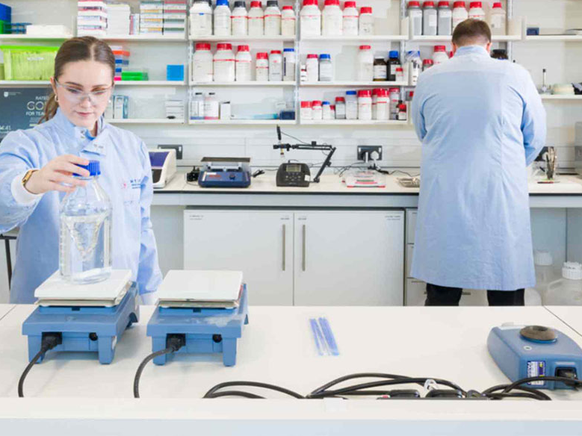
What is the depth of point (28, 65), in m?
3.623
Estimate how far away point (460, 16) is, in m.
3.646
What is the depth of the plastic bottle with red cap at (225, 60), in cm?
364.3
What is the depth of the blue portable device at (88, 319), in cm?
116.1
